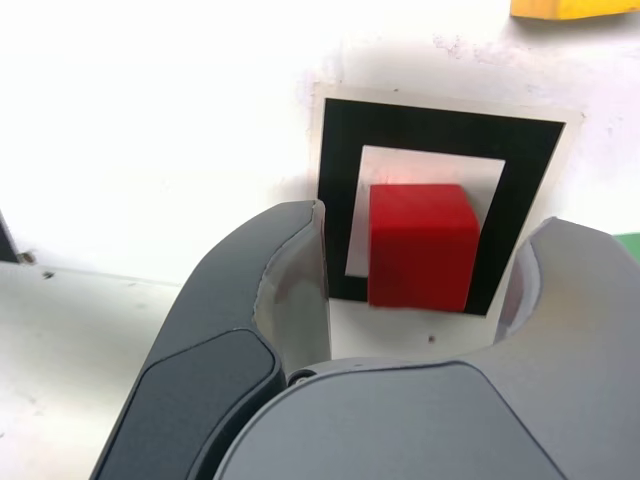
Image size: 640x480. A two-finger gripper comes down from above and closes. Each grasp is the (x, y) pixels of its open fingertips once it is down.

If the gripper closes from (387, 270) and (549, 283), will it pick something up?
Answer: No

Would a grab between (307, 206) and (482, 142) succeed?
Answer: No

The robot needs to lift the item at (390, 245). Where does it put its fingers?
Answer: [[343, 233], [484, 235]]

